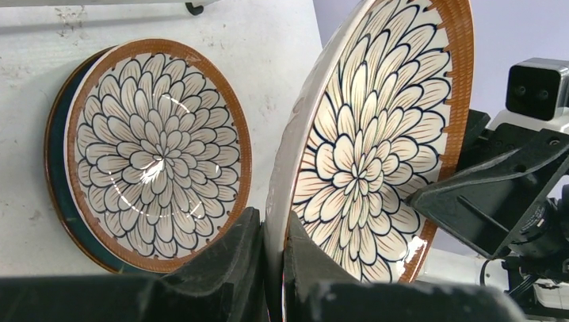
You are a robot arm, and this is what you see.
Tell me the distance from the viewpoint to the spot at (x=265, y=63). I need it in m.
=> Around 0.529 m.
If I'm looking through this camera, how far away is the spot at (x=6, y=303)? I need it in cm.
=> Close to 3.2 cm.
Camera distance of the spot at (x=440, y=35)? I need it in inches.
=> I'd estimate 7.6 in.
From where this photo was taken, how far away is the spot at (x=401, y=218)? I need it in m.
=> Its depth is about 0.245 m.
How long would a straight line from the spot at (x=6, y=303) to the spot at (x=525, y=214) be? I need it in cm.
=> Estimated: 27.4 cm.
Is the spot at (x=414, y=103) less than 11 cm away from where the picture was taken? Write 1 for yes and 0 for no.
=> 0
